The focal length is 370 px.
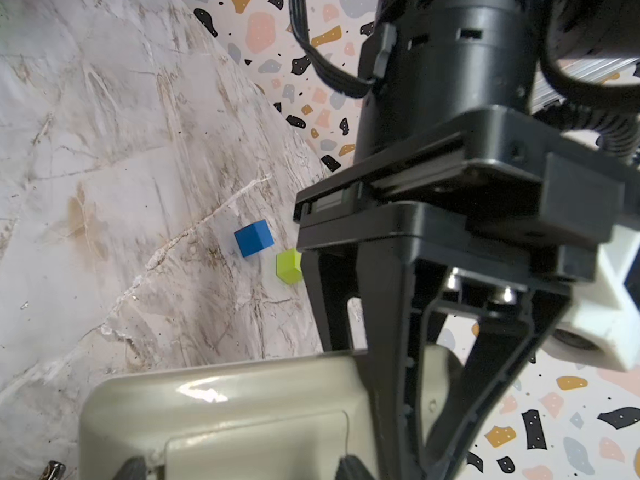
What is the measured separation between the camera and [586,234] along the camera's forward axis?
0.108m

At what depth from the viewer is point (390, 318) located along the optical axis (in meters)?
0.110

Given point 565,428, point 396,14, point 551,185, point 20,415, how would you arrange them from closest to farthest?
1. point 551,185
2. point 396,14
3. point 20,415
4. point 565,428

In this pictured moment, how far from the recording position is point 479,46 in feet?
0.424

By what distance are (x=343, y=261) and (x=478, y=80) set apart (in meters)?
0.069

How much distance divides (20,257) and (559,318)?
0.268 meters

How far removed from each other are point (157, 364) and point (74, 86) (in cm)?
22.4

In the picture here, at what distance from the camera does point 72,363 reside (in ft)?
0.677

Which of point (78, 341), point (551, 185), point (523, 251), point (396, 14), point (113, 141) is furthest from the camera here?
point (113, 141)

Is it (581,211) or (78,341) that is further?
(78,341)

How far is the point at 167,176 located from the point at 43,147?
12.0cm

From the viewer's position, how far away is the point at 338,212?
13.5 centimetres

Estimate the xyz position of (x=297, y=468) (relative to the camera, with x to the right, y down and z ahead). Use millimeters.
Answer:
(-7, 62, 104)

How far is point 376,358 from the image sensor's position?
117 millimetres

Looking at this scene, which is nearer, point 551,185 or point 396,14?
point 551,185

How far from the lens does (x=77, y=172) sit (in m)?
0.255

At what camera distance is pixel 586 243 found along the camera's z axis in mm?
113

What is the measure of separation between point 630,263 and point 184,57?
45.2 centimetres

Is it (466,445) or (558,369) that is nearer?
(466,445)

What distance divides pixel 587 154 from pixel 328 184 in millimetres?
74

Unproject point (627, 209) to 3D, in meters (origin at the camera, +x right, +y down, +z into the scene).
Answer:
(0.077, -0.007, 0.116)

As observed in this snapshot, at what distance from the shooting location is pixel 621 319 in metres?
0.168

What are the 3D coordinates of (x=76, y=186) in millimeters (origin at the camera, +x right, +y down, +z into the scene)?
(-184, -39, 251)
